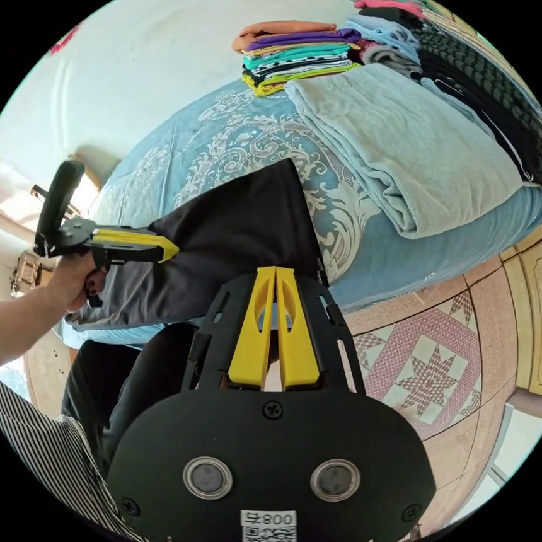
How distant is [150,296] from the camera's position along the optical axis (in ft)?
1.00

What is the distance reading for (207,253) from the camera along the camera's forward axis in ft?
0.92

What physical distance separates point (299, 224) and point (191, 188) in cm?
30.2

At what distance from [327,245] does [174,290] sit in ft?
0.87

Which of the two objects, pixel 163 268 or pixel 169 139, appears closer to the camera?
pixel 163 268

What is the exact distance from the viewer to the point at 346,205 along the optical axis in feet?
0.78

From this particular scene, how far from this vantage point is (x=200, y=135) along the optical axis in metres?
0.47

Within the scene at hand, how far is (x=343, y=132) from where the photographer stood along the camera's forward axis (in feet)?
0.74

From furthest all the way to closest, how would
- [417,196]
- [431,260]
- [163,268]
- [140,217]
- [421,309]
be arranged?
[421,309] → [140,217] → [163,268] → [431,260] → [417,196]

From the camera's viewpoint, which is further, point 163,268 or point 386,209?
point 163,268

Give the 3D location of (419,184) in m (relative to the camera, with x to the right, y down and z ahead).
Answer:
(0.191, -0.112, 0.164)

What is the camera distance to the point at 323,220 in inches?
9.53

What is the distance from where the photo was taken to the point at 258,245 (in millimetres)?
256

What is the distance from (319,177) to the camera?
26.5 centimetres

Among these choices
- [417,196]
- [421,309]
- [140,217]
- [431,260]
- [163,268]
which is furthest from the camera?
[421,309]

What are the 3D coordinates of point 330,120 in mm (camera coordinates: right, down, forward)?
(109, -279, 248)

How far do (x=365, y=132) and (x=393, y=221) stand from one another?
167 millimetres

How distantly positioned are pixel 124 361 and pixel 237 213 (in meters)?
0.74

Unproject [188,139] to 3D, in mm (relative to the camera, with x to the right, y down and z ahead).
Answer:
(-300, -475, 498)

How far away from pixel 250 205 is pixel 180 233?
0.490 ft

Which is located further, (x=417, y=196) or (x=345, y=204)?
(x=345, y=204)

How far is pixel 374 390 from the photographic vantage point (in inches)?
26.31

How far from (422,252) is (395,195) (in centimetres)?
9.5
